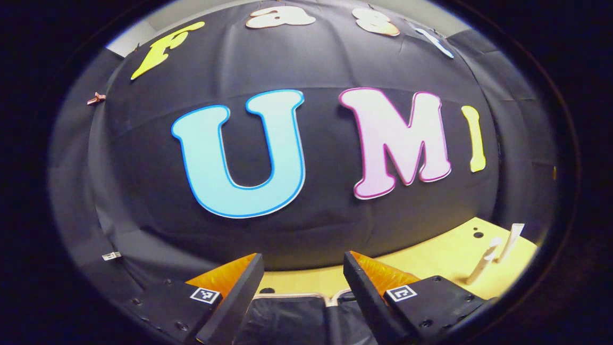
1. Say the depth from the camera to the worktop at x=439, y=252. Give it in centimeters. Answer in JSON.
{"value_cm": 43.2}
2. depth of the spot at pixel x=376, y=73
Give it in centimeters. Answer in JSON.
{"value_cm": 36.5}
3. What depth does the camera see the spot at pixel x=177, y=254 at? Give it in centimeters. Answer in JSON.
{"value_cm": 40.4}
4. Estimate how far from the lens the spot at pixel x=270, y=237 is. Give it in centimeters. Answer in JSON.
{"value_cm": 42.0}
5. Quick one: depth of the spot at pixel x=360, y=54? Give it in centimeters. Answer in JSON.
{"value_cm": 35.5}
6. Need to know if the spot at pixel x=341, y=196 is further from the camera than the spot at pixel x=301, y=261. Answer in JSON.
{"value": false}
